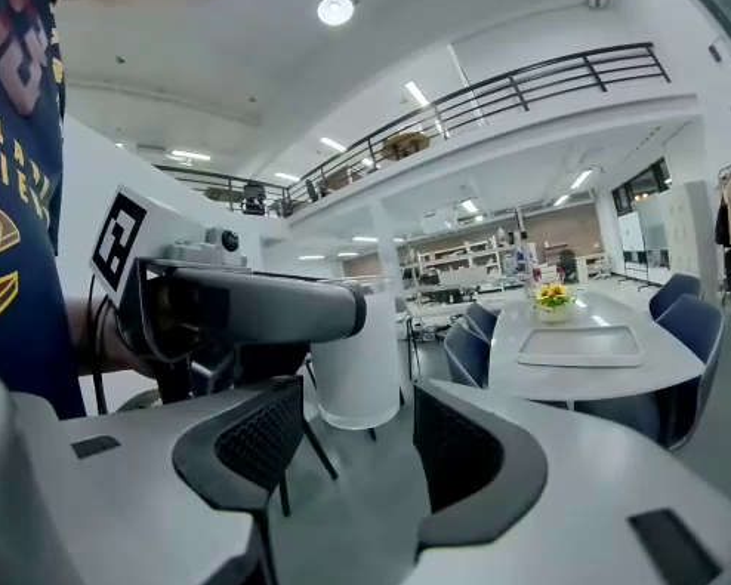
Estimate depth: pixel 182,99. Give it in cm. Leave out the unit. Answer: 297.2
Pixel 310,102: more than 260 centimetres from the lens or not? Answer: Yes
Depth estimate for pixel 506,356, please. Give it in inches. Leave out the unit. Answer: 28.6
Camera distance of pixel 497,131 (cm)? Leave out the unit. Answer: 229.0
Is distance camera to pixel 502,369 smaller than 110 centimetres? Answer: Yes
